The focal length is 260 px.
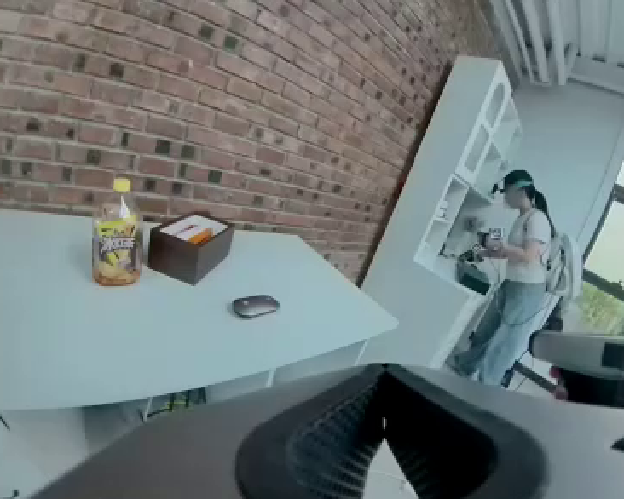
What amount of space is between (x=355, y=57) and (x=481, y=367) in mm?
1914

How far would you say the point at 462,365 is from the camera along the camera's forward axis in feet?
5.161

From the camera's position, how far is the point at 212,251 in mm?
625

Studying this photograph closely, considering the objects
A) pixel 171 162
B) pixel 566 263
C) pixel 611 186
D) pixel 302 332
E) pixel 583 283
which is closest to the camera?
pixel 302 332

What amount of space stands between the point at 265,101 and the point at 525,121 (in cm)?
227.8

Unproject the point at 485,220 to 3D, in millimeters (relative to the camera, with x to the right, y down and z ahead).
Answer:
(1402, -238, 1778)

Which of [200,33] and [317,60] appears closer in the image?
[200,33]

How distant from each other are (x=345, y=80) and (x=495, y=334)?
1.646 metres

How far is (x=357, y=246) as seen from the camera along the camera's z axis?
1.435 m

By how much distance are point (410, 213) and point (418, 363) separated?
2.703 feet

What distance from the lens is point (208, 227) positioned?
0.701 meters

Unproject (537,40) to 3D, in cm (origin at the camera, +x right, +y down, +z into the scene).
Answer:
(145.5, -150.1, 100.6)

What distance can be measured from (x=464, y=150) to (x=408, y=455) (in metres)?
1.319

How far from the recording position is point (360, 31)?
81.3 cm

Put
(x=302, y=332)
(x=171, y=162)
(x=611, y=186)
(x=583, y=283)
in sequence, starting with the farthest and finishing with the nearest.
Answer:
1. (x=583, y=283)
2. (x=611, y=186)
3. (x=171, y=162)
4. (x=302, y=332)

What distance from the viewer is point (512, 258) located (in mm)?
1099

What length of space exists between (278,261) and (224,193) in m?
0.311

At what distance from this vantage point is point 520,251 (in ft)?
3.489

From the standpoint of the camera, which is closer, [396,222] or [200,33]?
[200,33]

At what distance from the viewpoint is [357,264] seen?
1.521 metres

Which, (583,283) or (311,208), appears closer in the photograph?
(311,208)

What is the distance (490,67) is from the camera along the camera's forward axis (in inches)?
35.81

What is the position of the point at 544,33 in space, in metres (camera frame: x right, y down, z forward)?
(1.547, -1.607, 0.990)
